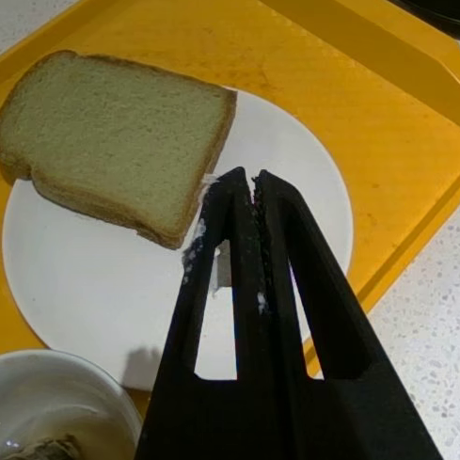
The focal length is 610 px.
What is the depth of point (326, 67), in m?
0.443
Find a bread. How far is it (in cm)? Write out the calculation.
Location: (112, 129)
Opposite edges: (10, 93), (208, 172)
Size in the image = sqrt((208 - 10)^2 + (172 - 93)^2) = 213 px
Real size ≈ 13.2 cm
Distance from the camera = focal length * real size / size in the image = 610 * 13.2 / 213 = 37.8 cm
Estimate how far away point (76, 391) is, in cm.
27.7
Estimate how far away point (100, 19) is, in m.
0.462
